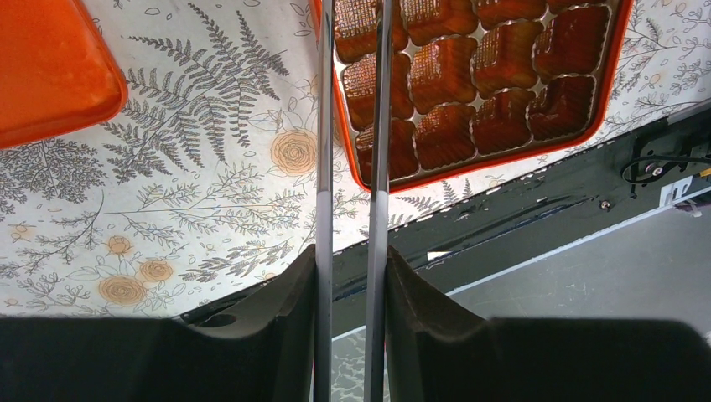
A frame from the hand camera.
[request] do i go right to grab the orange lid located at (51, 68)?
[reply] no
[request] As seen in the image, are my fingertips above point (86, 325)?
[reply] Yes.
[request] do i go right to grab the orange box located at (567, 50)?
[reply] yes
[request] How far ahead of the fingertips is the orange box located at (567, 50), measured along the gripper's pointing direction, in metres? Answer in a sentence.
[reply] Counting only the direction the gripper points, the orange box located at (567, 50) is ahead of the jaw tips by 0.148 metres.
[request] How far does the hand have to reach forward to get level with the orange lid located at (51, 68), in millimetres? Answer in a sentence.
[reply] For the fingertips to be even with the orange lid located at (51, 68), the arm must advance 128 millimetres.
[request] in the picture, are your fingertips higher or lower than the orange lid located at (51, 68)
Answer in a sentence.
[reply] The fingertips are lower in the picture.
